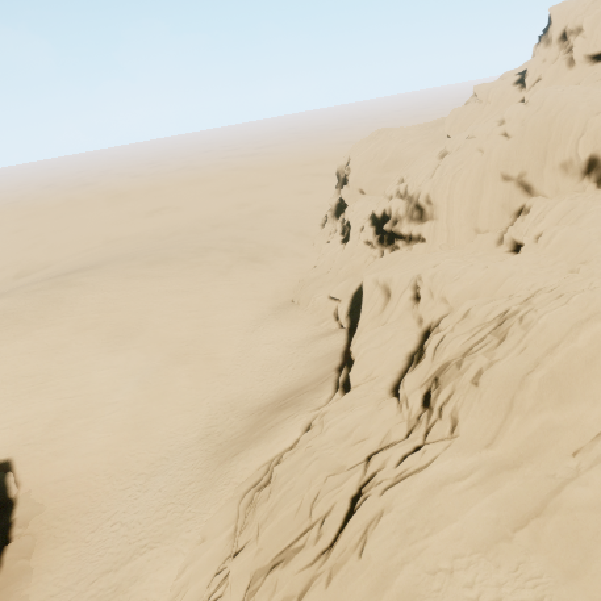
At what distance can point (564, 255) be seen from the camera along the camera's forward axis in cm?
2334

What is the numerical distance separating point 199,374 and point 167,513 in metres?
12.8

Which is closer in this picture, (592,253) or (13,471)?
(592,253)

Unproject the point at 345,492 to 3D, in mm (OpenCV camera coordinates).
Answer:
(1735, 7491, 16816)

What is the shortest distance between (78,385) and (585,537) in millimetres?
33487

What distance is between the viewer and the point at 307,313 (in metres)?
44.7

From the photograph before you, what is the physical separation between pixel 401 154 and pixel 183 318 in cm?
3577

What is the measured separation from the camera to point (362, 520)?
563 inches

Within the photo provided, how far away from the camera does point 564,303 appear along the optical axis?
15849mm

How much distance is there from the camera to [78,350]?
37.0m

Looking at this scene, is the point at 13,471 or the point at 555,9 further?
the point at 555,9

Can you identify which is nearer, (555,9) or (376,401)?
(376,401)

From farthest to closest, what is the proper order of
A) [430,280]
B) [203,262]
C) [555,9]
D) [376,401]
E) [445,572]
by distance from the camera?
[203,262]
[555,9]
[430,280]
[376,401]
[445,572]

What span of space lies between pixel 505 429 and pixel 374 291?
1781 cm

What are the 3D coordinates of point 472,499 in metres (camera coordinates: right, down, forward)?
(5.44, 6.26, 13.67)

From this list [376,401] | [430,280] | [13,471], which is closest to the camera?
[376,401]

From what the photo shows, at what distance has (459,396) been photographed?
15856mm

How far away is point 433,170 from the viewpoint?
35170mm

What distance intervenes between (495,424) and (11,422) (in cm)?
3220

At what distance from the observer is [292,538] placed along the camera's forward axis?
17.1 m

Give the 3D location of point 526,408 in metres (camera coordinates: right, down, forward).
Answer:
(7.71, 3.66, 14.69)

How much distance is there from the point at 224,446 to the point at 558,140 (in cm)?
2991

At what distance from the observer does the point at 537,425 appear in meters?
14.6
